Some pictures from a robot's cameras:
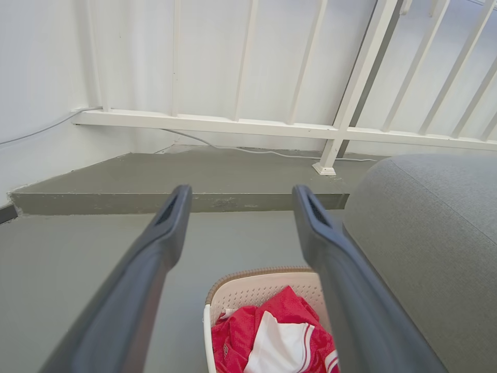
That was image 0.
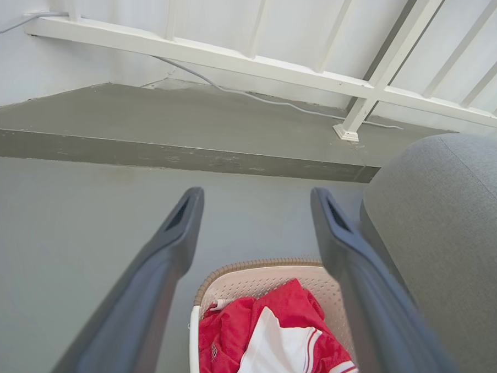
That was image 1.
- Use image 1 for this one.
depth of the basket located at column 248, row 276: 42.0 centimeters
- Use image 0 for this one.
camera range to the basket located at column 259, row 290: 51.1 centimeters
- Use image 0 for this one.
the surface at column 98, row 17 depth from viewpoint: 58.2 centimeters
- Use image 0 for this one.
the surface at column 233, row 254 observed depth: 68.2 centimeters
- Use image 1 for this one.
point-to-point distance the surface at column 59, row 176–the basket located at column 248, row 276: 45.9 centimeters
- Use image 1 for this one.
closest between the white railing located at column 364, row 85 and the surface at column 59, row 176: the surface at column 59, row 176
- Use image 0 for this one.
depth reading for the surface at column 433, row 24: 77.7 centimeters
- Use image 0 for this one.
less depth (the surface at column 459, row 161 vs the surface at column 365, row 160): the surface at column 459, row 161
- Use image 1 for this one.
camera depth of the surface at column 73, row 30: 52.2 centimeters
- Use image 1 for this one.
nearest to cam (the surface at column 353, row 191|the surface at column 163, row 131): the surface at column 163, row 131
